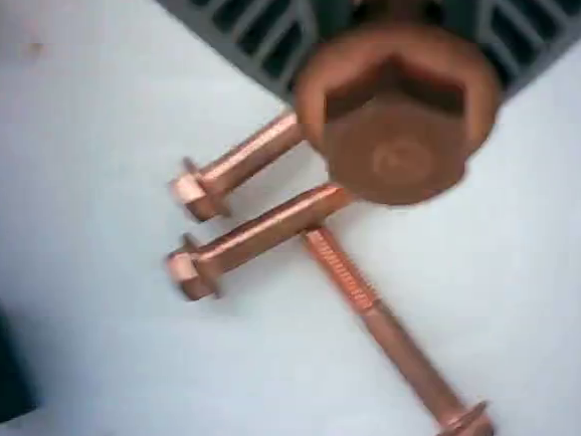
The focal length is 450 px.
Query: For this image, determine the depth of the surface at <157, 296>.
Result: 283 millimetres.
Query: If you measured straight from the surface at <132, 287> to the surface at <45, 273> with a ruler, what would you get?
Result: 53 millimetres.
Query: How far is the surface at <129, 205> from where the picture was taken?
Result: 280 millimetres.
